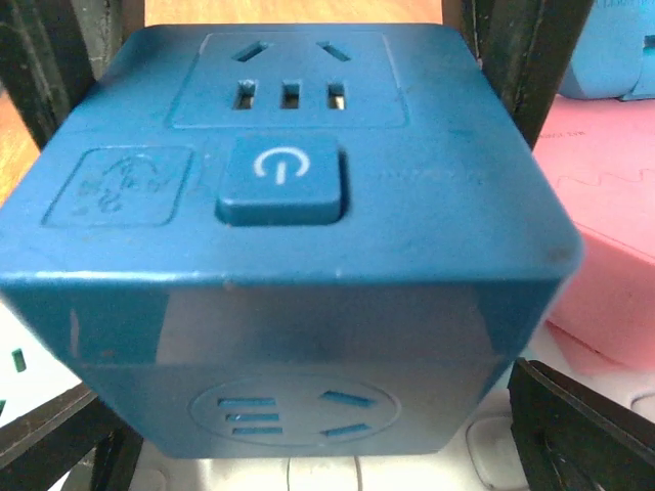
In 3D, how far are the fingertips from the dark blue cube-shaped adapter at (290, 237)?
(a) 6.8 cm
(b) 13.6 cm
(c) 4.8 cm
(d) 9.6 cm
a
